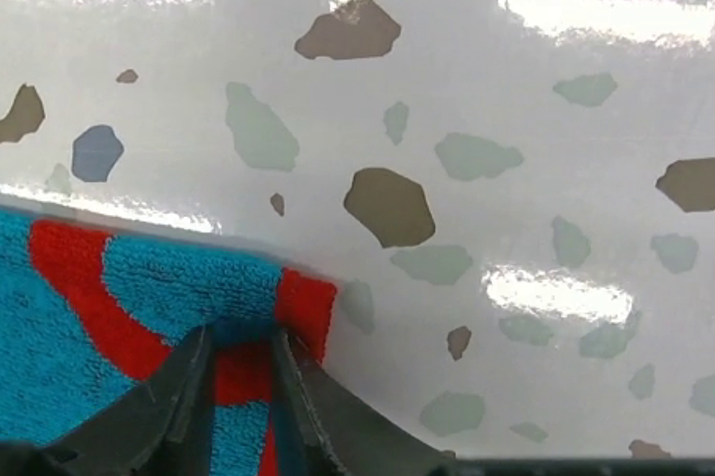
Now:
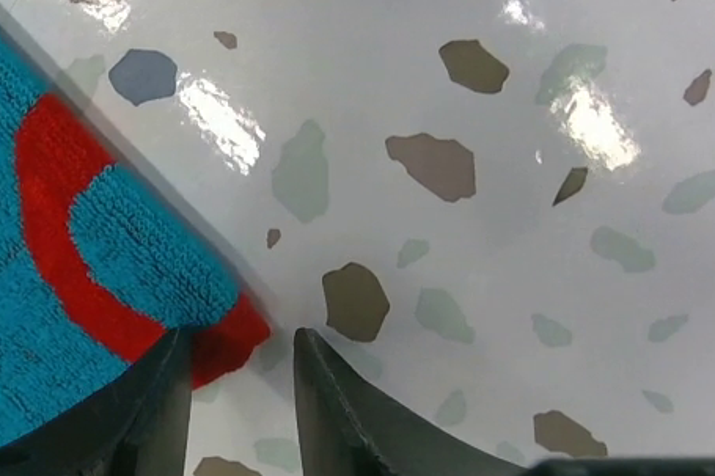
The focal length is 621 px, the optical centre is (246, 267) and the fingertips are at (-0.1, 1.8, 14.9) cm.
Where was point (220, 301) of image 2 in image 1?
[265, 283]
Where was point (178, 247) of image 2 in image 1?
[201, 262]
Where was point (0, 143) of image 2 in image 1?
[31, 278]
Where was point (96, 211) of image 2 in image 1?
[122, 279]
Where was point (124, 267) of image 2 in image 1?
[181, 309]
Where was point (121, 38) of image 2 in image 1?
[63, 138]
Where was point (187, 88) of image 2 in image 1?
[129, 136]
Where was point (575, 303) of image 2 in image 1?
[582, 43]
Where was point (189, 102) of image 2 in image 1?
[137, 146]
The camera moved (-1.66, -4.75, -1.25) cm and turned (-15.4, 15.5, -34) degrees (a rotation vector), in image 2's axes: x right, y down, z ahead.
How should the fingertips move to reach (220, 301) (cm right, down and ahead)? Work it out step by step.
In image 1: (265, 283)
Lens distortion: small
With the camera's turn undone = (265, 283) rotated by (15.4, -15.5, 34) degrees = (139, 78)
Disparity in y = 78 - 301 = -223 px
Pixels from centre = 78 - 267 = -189 px
Depth = (focal length * move down - pixels from centre * move ahead) / disparity = (621 * (-4.75) - (-189) * (-1.25)) / (-223) = (-2949.75 - 236.25) / (-223) = -3186 / (-223) = 14.3 cm
Right of the camera = (x - centre x) * depth / focal length = (220 - 246) * 14.3 / 621 = -0.6 cm
Down from the camera = (y - centre y) * depth / focal length = (301 - 267) * 14.3 / 621 = 0.8 cm
Offset = (right, down, depth) - fingertips = (-0.6, 0.8, 14.3) - (-0.1, 1.8, 14.9) = (-0.5, -1.0, -0.6) cm
Between the fingers? maybe
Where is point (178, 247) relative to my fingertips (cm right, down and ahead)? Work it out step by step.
In image 1: (201, 262)
Lens distortion: small
With the camera's turn undone = (201, 262) rotated by (15.4, -15.5, 34) degrees = (92, 15)
Disparity in y = 15 - 247 = -232 px
Pixels from centre = 15 - 267 = -252 px
Depth = (focal length * move down - pixels from centre * move ahead) / disparity = (621 * (-4.75) - (-252) * (-1.25)) / (-232) = (-2949.75 - 315) / (-232) = -3264.75 / (-232) = 14.1 cm
Right of the camera = (x - centre x) * depth / focal length = (178 - 246) * 14.1 / 621 = -1.5 cm
Down from the camera = (y - centre y) * depth / focal length = (247 - 267) * 14.1 / 621 = -0.5 cm
Offset = (right, down, depth) - fingertips = (-1.5, -0.5, 14.1) - (-0.1, 1.8, 14.9) = (-1.4, -2.3, -0.8) cm
Between the fingers? no
